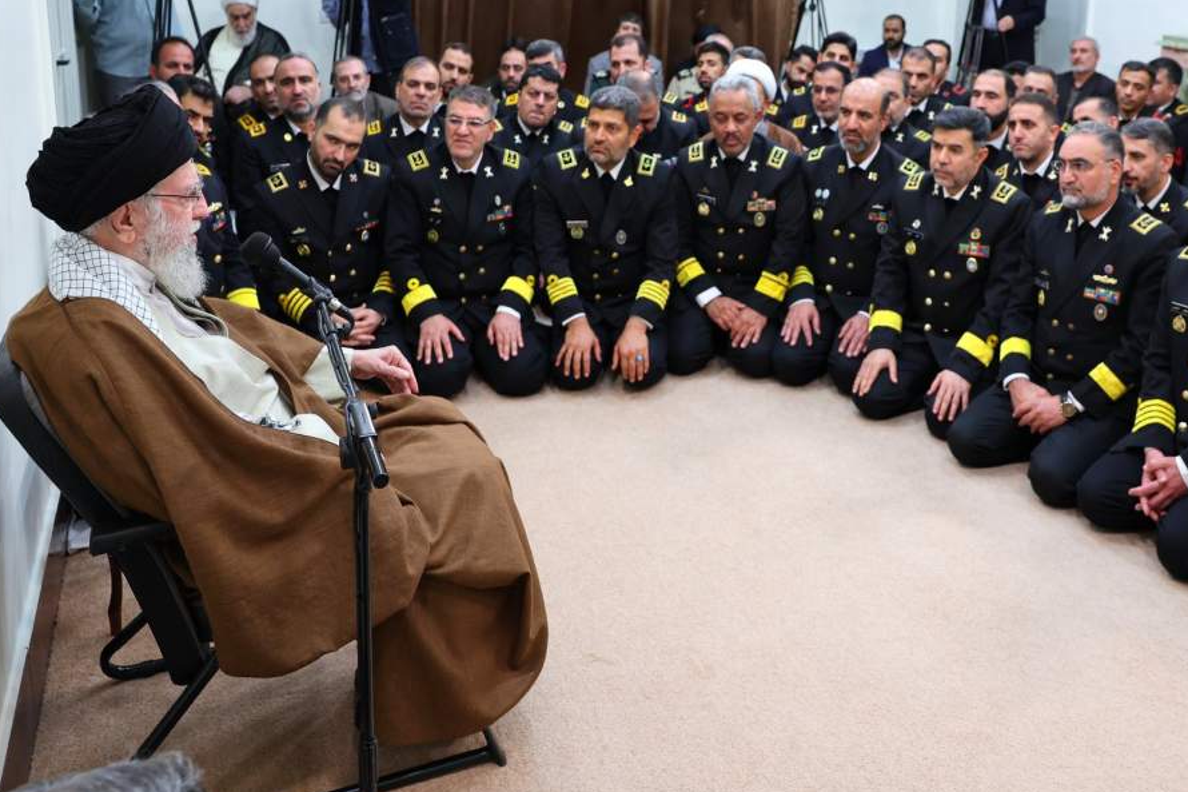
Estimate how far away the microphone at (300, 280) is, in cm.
214.8
